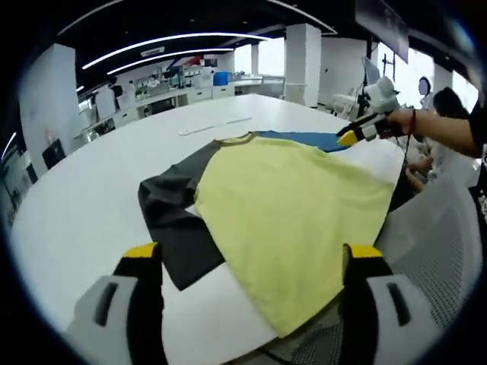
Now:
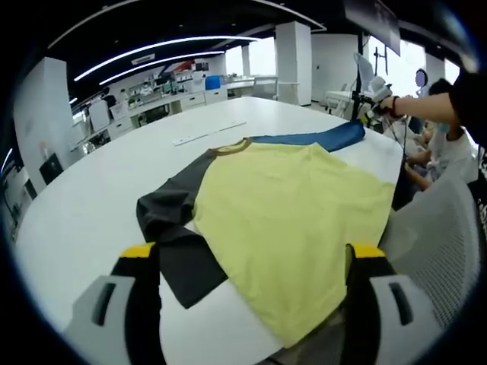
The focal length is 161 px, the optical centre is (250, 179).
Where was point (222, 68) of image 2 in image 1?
[231, 65]
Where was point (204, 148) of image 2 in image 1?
[209, 139]
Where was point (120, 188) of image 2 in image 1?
[123, 172]
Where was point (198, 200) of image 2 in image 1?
[201, 185]
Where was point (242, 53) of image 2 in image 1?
[251, 52]
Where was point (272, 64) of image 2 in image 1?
[280, 64]
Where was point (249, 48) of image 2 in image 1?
[258, 47]
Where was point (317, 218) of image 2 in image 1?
[316, 210]
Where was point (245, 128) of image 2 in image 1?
[250, 123]
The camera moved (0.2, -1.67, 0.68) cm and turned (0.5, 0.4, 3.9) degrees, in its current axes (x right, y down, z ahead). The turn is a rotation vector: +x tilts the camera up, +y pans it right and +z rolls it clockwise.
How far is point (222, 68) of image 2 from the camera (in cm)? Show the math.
Match in image 1: (231, 65)
Lens distortion: too large to triangulate
Depth ≈ 597.9 cm
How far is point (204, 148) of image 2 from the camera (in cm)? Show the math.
Match in image 1: (209, 139)
Lens distortion: small
Corrected for the turn = (209, 139) rotated by (-0.5, -0.4, -3.9) degrees = (205, 143)
Parallax in y = 143 - 148 = -5 px, too small to triangulate
Depth ≈ 46.6 cm
